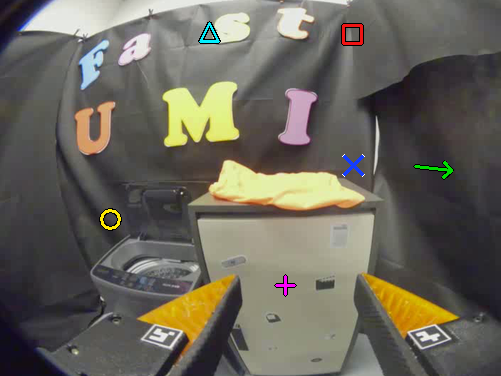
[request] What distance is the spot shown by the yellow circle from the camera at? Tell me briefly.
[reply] 1143mm from the camera.
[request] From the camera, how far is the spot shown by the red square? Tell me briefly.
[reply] Estimated at 734mm.
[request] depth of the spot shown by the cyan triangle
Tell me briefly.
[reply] Roughly 892mm.
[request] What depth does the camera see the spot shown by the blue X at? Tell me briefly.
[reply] That's 948mm.
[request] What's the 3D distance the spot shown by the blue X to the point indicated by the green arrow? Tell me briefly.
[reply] The distance is about 517mm.
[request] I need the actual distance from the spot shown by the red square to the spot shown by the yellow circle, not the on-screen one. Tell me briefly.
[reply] Around 1654mm, point to point.
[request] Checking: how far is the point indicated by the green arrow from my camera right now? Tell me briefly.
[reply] The camera is 441mm from the point indicated by the green arrow.
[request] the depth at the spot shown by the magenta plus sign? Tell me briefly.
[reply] Close to 428mm.
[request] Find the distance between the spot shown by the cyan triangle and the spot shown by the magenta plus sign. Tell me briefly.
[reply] The distance is about 1257mm.
